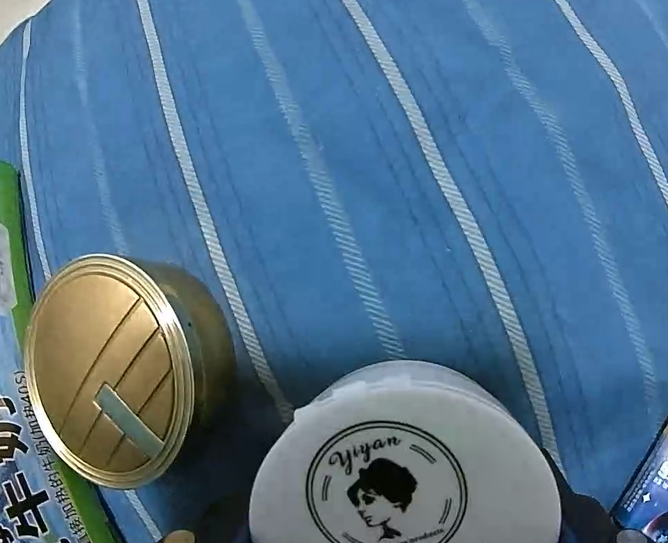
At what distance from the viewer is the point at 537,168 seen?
0.341 feet

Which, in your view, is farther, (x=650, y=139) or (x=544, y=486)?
(x=650, y=139)

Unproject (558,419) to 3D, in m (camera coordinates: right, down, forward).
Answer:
(0.060, 0.039, 0.099)

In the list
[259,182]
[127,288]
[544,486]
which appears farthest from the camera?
[259,182]

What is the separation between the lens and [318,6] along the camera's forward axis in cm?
11.8

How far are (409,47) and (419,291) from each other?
0.072 m

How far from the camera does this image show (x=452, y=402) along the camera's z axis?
2.97 inches

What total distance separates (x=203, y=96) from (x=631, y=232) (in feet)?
0.431

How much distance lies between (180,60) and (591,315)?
147 mm

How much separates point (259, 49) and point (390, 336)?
9.5 centimetres

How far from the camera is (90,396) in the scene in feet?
0.303

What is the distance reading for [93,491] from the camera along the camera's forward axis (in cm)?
12.2

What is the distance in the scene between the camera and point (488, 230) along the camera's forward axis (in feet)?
0.344

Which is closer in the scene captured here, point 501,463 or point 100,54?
point 501,463

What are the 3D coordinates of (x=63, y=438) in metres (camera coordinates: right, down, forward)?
(-0.075, 0.040, 0.092)

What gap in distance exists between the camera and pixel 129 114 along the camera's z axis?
124 millimetres

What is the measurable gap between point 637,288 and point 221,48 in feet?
0.473

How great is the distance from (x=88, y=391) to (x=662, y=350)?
0.156 m

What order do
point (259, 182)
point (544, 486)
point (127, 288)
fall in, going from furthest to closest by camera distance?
point (259, 182)
point (127, 288)
point (544, 486)

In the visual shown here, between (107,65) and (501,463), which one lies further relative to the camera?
(107,65)

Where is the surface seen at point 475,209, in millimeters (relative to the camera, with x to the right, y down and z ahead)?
(36, -17, 106)

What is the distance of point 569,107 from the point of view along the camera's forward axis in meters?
0.104

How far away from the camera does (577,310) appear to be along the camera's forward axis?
0.099 metres
